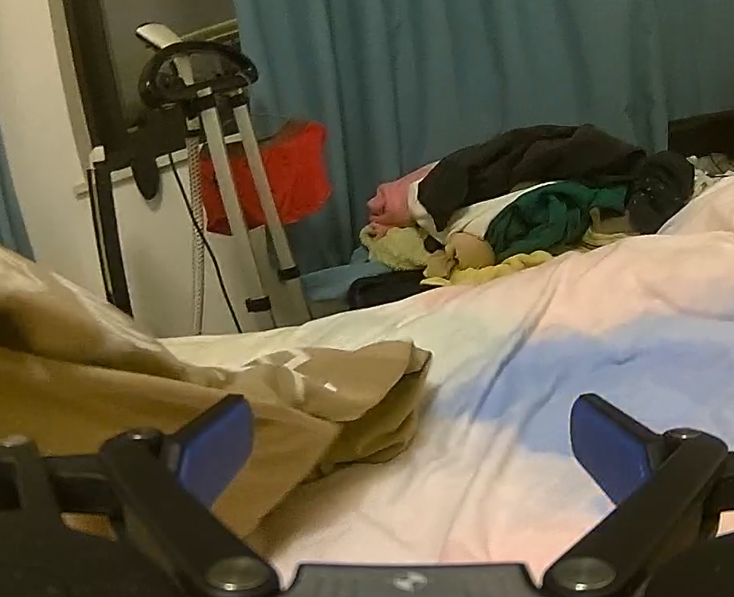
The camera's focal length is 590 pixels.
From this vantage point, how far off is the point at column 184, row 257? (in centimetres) approximately 178.3 centimetres
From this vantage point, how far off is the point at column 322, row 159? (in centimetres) approximately 125.1 centimetres
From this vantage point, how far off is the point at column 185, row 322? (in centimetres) approximately 184.0 centimetres
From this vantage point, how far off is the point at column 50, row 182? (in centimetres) approximately 177.4 centimetres
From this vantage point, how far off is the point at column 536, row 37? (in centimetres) approximately 145.7 centimetres
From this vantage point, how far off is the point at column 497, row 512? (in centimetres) approximately 31.8 centimetres
